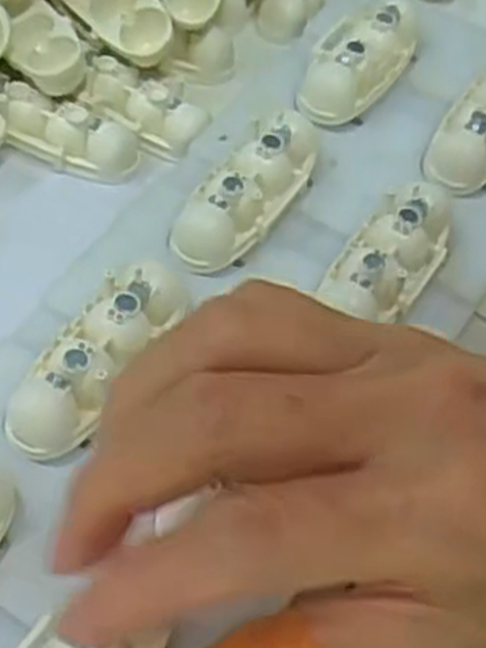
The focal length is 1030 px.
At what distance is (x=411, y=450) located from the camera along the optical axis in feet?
0.612

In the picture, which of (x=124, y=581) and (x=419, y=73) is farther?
(x=419, y=73)

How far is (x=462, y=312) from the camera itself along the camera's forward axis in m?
0.301

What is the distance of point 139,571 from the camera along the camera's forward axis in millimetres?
183

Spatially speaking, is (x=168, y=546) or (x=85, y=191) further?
(x=85, y=191)

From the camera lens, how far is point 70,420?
0.249 metres

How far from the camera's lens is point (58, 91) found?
13.07 inches

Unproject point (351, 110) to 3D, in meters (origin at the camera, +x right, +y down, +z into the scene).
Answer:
(0.034, -0.068, 0.333)

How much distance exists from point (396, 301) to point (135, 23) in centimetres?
13.6

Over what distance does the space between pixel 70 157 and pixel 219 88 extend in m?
0.063

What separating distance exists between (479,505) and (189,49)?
230 millimetres

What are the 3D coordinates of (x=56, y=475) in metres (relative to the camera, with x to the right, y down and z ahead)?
(-0.046, 0.037, 0.249)

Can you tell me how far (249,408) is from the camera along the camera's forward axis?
183 millimetres

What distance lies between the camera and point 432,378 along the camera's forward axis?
195 millimetres

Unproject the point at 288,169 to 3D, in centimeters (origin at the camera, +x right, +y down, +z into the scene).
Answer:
(1.3, -4.5, 30.6)

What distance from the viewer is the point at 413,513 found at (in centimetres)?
17.7

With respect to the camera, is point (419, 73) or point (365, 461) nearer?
point (365, 461)

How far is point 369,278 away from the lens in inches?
10.97

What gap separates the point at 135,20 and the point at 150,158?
0.152 ft

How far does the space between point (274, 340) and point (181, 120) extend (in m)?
0.160

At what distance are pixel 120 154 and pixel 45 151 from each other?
0.025 m
